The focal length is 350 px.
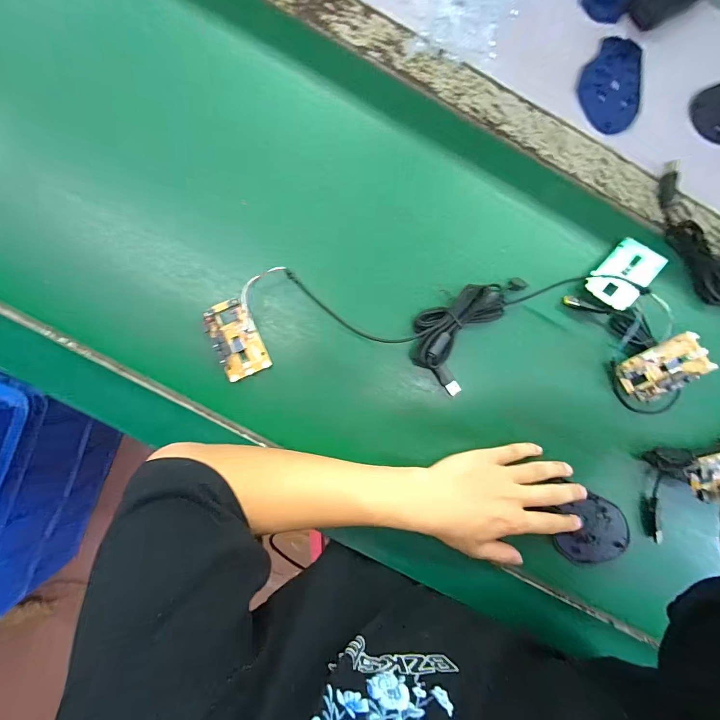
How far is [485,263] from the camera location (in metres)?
0.390

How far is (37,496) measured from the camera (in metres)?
0.803

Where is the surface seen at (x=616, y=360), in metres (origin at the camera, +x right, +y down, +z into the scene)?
(0.278, 0.001, 0.377)

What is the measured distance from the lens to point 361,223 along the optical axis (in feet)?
1.498

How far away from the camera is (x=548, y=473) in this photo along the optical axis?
1.174 feet

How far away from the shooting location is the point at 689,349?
360 millimetres

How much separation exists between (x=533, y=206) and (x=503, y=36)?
19.7cm

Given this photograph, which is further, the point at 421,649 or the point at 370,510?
the point at 370,510

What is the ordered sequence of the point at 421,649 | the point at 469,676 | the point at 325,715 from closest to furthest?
the point at 325,715 → the point at 469,676 → the point at 421,649

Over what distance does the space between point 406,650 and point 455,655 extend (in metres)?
0.035

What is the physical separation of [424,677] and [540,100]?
544 mm

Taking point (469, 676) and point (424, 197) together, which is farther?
point (424, 197)

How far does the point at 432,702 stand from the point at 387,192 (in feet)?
1.498

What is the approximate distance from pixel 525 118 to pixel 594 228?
14.4cm

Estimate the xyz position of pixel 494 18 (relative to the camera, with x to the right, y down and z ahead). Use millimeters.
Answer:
(147, -374, 380)

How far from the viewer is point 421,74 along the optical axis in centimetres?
37.6

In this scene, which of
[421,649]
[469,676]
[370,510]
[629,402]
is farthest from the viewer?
[629,402]

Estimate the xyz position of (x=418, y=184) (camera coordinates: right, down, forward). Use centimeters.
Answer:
(6.8, -20.3, 40.3)

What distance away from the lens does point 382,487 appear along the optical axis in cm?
33.6

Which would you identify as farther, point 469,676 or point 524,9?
point 524,9

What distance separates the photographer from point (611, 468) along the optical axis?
395mm

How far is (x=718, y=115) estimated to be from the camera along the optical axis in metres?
0.412

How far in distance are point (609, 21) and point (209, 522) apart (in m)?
0.667
